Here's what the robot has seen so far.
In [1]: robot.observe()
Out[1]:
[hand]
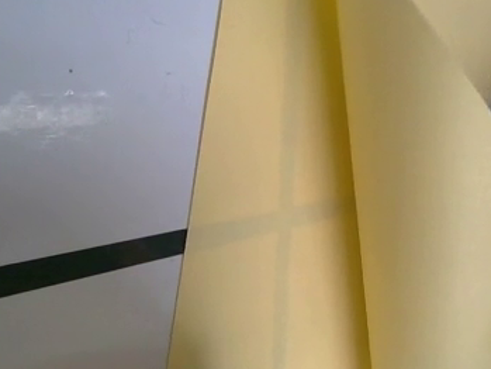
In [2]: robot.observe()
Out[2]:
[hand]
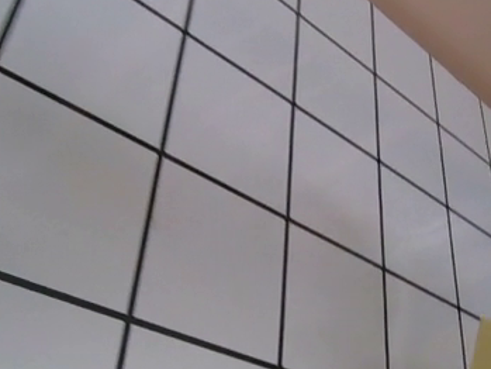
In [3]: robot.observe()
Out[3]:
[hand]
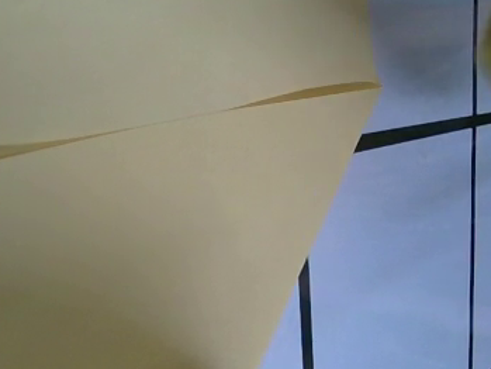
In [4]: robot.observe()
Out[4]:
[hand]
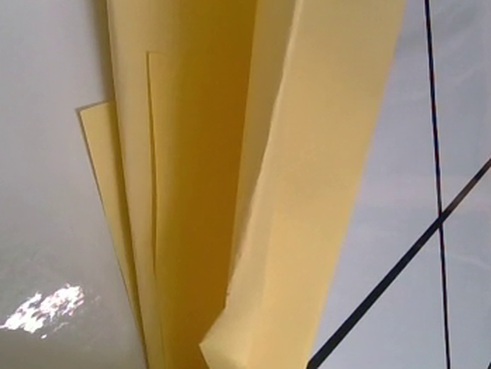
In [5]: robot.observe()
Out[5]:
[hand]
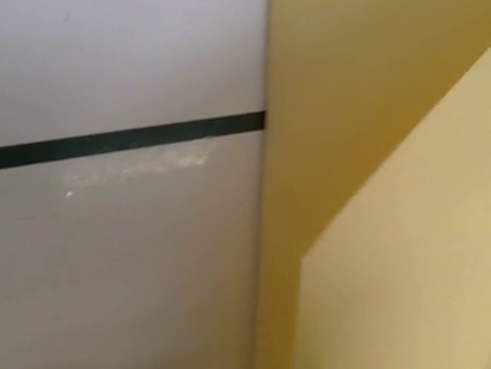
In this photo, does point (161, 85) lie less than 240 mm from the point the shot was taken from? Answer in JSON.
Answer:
{"estimate": true}
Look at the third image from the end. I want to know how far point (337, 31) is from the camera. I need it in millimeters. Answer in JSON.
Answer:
{"estimate_mm": 122}
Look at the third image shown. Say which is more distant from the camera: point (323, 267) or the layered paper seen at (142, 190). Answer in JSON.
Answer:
{"estimate": "point (323, 267)"}
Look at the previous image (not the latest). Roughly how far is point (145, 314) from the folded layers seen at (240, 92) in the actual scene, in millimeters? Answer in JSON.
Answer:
{"estimate_mm": 42}
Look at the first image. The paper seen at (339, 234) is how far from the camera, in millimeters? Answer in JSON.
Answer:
{"estimate_mm": 118}
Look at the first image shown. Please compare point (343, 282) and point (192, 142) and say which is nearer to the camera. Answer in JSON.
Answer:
{"estimate": "point (192, 142)"}
